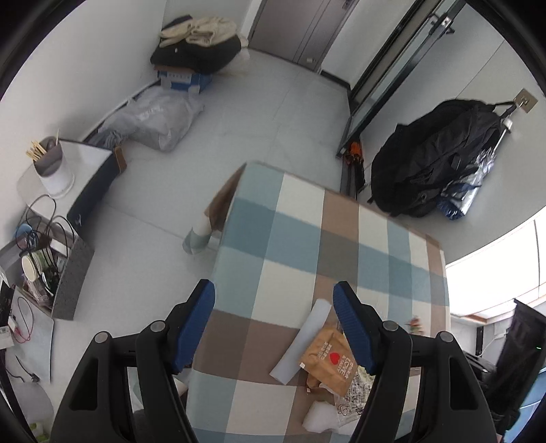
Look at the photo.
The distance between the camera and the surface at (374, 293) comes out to 0.246 m.
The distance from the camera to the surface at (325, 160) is 1.011 m.
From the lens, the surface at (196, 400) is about 0.133 m away.
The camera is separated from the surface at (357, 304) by 0.088 m.
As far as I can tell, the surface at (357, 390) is 0.148 m from the camera.
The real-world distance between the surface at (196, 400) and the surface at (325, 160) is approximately 1.075 m.
